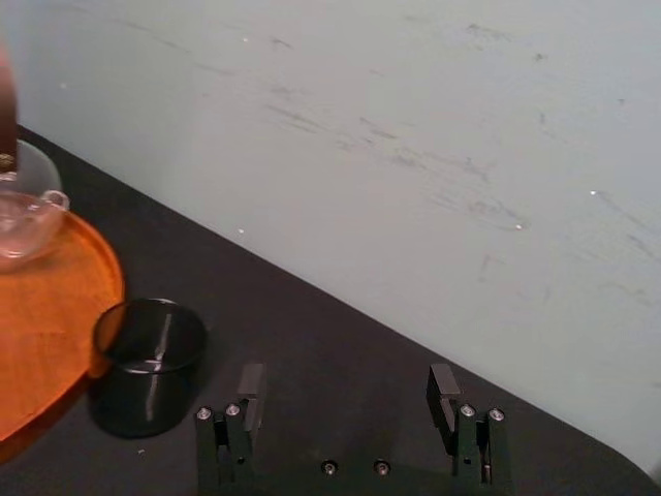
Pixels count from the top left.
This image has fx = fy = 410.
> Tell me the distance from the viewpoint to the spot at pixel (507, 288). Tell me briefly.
Roughly 38.5 cm from the viewpoint.
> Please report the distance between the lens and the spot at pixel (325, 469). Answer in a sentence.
The depth is 12.3 cm.
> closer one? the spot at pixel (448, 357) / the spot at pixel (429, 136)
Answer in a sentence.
The closer one is the spot at pixel (429, 136).
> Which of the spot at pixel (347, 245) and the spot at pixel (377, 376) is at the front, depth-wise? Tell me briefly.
The spot at pixel (377, 376).
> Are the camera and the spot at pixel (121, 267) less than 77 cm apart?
Yes.
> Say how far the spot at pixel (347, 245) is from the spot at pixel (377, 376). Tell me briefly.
Close to 13.7 cm.
